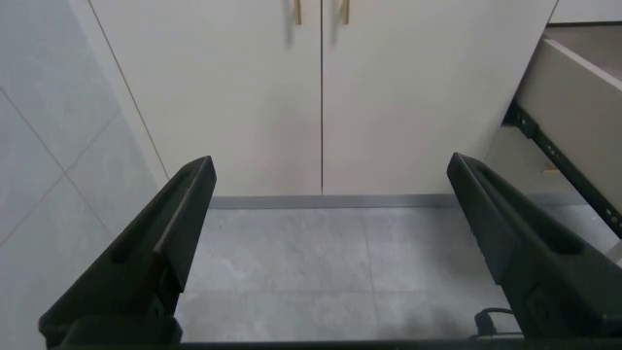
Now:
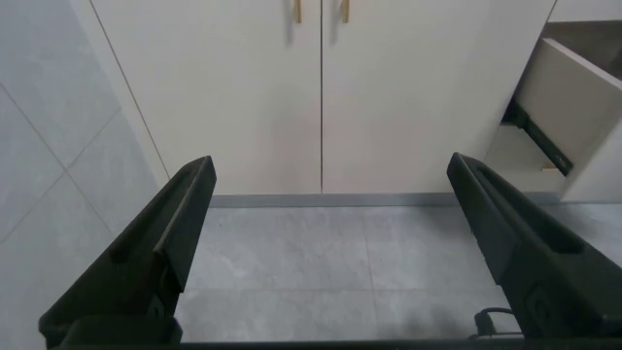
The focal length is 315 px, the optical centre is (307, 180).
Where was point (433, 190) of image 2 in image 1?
[435, 191]
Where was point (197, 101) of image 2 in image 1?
[197, 102]
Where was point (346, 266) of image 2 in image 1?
[346, 268]
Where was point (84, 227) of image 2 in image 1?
[83, 229]
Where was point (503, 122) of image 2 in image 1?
[504, 124]
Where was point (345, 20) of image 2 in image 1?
[345, 22]
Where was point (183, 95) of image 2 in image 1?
[182, 96]
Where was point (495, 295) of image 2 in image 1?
[495, 295]
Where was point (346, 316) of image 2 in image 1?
[346, 318]
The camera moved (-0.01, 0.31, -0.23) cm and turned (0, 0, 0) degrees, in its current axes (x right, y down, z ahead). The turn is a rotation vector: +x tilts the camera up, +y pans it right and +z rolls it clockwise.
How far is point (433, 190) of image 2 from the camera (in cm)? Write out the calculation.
Same point in image 1: (435, 191)
Lens distortion: small
With the camera's turn undone = (435, 191) rotated by (0, 0, 0) degrees = (435, 191)
Shift in x = 435 - 433 = 2 px, too small to triangulate
Depth ≈ 85.6 cm
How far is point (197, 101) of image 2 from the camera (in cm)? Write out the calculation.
Same point in image 1: (197, 102)
Lens distortion: small
With the camera's turn undone = (197, 102) rotated by (0, 0, 0) degrees = (197, 102)
Shift in y = 102 - 101 = 1 px, too small to triangulate
Depth ≈ 66.1 cm
